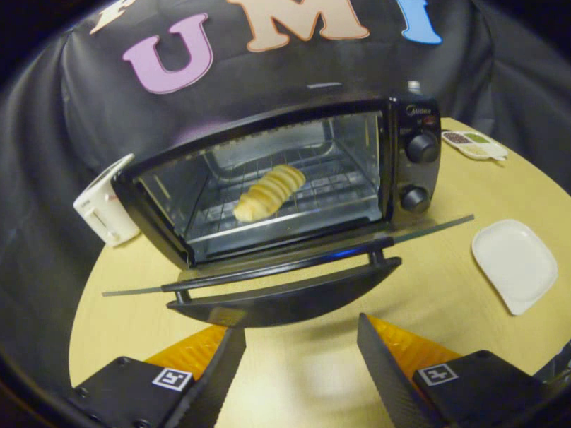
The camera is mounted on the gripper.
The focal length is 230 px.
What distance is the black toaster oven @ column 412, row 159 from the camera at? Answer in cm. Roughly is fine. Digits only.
20
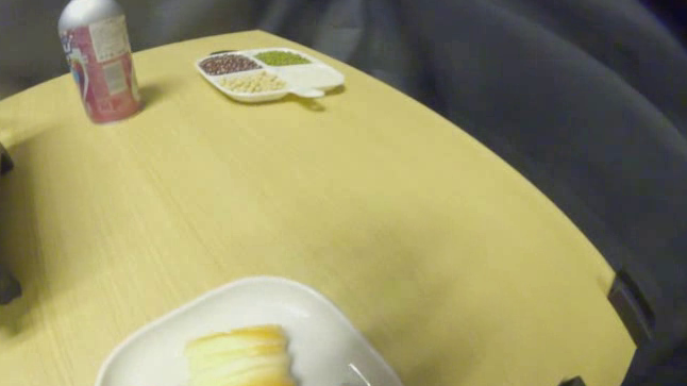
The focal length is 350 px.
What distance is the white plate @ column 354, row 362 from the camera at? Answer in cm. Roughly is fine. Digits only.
16
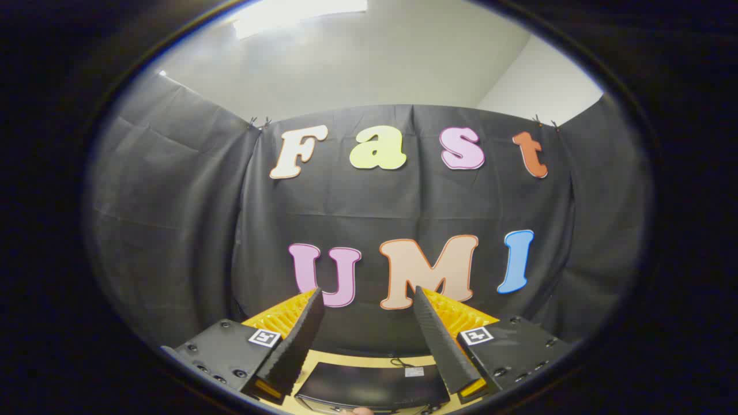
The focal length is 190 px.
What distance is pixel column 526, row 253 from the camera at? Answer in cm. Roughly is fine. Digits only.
61
